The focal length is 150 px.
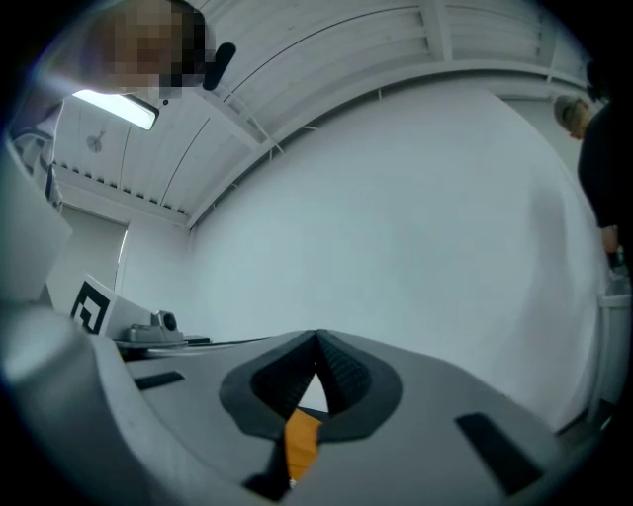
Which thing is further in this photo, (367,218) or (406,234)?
(367,218)

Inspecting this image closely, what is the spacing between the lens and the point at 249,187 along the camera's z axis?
1.355 m

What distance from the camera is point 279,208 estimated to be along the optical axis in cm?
105.8

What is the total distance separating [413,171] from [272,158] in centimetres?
125.7

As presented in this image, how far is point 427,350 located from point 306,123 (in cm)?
170.6

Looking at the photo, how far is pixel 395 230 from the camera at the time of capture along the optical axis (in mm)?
641

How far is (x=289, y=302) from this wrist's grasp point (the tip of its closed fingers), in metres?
0.779

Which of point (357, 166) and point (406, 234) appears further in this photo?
point (357, 166)

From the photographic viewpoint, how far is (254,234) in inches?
44.51

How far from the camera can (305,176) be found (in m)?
1.007

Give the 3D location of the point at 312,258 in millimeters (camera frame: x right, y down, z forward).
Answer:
(-29, 15, 829)

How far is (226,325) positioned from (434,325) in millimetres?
1423

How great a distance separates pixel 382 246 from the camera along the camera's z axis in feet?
2.159

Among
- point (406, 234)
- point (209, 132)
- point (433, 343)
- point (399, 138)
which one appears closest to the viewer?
point (433, 343)

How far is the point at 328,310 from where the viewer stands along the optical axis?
0.714 metres

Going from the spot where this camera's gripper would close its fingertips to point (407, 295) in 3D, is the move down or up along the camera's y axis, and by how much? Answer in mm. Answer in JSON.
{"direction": "down", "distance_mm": 111}

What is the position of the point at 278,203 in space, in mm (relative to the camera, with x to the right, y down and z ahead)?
(-294, -401, 1077)

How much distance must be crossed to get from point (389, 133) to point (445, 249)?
0.806 metres

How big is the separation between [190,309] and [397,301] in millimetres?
2220

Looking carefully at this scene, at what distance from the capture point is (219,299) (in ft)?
3.951

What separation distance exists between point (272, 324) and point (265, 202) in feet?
3.072

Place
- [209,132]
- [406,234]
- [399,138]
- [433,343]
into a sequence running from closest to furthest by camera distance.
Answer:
[433,343] → [406,234] → [399,138] → [209,132]

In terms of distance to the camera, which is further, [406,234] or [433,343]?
[406,234]

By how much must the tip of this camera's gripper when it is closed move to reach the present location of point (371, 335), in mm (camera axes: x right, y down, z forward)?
(246, 299, 486)

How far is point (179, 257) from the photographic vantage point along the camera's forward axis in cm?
171.5

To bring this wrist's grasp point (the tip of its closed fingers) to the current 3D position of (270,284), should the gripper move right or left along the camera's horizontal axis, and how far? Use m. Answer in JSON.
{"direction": "left", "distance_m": 0.297}

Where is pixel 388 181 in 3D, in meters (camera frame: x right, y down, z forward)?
(0.378, -0.398, 0.703)
